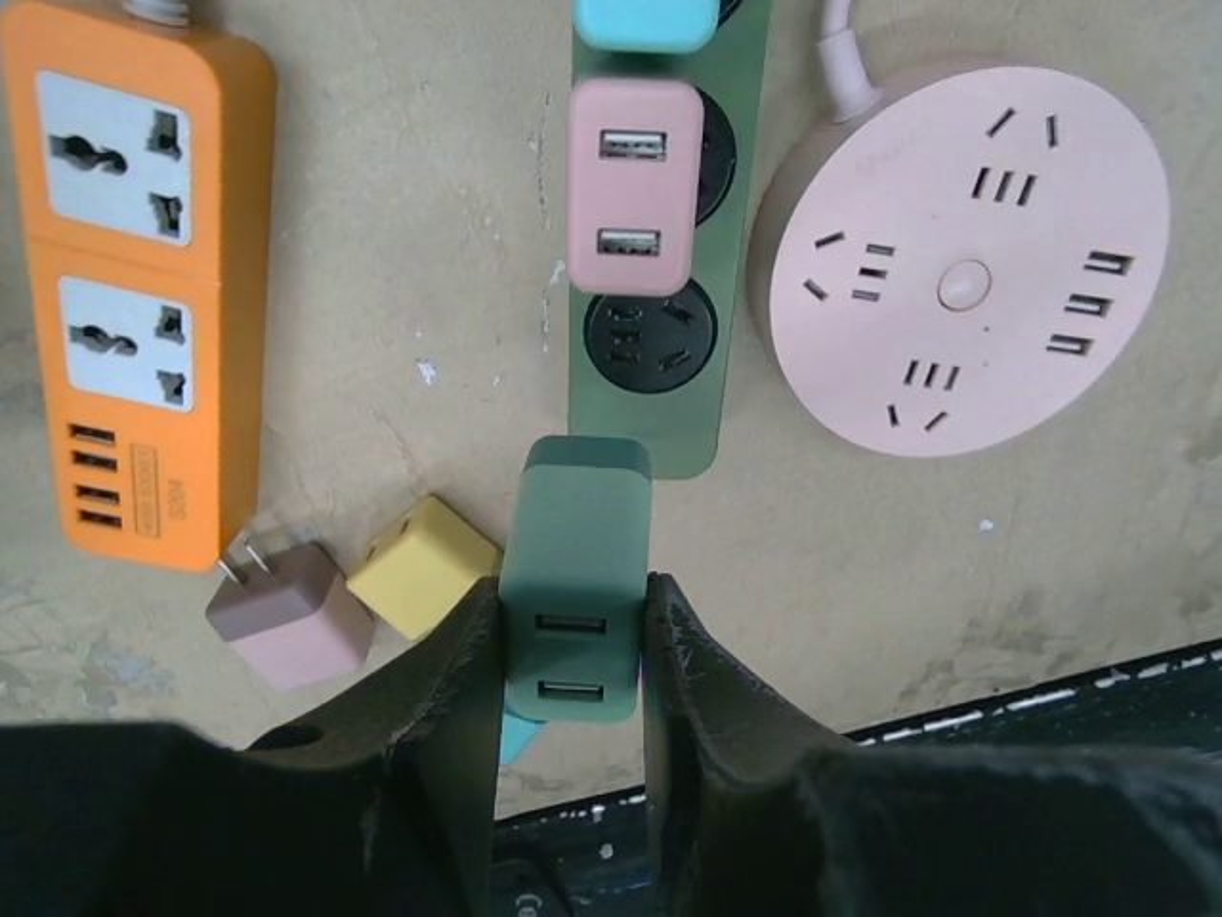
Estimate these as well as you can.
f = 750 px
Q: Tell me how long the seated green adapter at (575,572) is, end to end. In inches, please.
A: ~2.2 in.
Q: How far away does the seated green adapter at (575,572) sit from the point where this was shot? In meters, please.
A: ~0.128 m.
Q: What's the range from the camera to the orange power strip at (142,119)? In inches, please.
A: ~6.9 in.
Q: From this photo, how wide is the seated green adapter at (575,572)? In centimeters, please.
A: ~2.5 cm.
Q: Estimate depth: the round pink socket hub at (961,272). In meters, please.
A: ~0.200 m.
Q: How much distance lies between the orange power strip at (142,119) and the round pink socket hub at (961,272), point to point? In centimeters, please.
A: ~21.0 cm.
